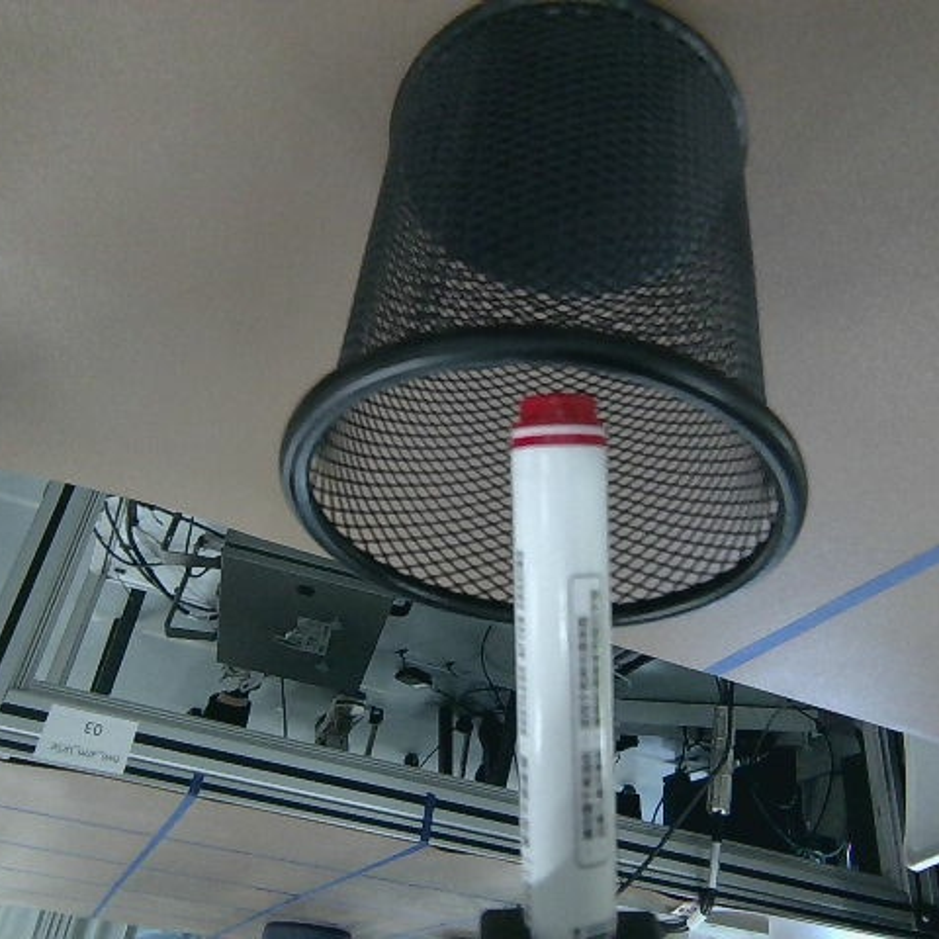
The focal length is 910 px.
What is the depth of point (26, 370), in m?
0.33
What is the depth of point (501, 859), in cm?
105.4
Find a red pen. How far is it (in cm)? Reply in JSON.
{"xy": [562, 666], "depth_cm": 13.6}
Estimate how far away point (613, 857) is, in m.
0.14
